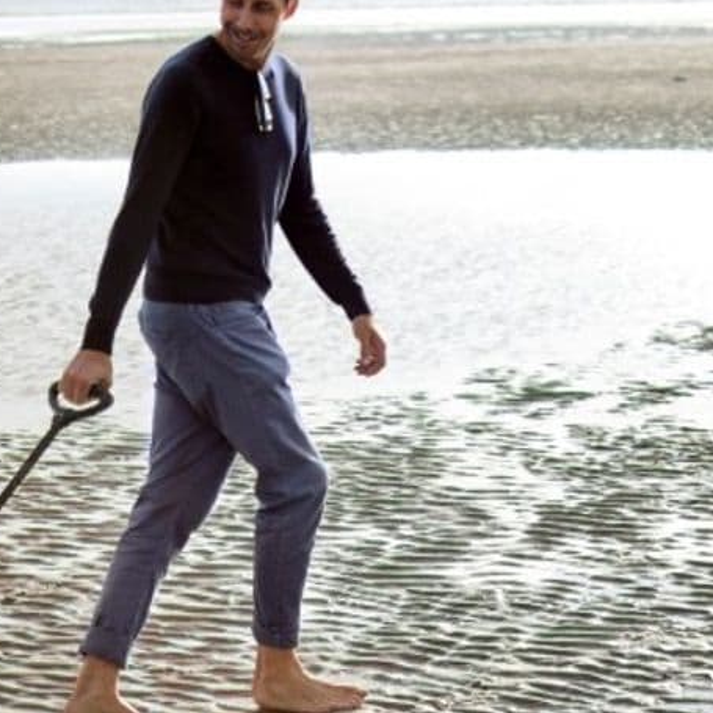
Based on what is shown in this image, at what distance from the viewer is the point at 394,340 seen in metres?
14.0

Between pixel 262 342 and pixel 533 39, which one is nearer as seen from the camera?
pixel 262 342

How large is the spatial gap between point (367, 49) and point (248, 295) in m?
63.3

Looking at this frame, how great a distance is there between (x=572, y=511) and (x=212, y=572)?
5.18 feet

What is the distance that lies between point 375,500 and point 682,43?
5977 cm

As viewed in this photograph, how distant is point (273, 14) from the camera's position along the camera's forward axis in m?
6.32

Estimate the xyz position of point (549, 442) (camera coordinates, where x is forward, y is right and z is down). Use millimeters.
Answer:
(10656, 878, 393)

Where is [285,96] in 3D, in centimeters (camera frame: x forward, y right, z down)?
(664, -20, -73)

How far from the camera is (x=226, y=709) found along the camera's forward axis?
6.81m

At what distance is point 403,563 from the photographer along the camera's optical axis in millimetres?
8499

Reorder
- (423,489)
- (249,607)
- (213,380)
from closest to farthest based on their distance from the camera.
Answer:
(213,380), (249,607), (423,489)

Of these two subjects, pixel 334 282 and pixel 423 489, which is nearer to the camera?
pixel 334 282

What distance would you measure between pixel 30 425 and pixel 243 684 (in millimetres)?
4595

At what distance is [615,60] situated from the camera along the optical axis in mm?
56147

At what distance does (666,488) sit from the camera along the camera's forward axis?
9619 millimetres

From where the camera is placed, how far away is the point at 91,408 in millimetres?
6133

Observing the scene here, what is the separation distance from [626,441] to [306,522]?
435cm

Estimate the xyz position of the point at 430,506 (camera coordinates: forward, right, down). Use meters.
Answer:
(9.39, 0.29, 0.60)

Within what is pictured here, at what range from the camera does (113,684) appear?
652cm

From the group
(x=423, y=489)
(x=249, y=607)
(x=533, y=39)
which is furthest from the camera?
(x=533, y=39)

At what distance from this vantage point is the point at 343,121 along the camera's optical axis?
36.6 m

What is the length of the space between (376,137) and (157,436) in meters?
26.7
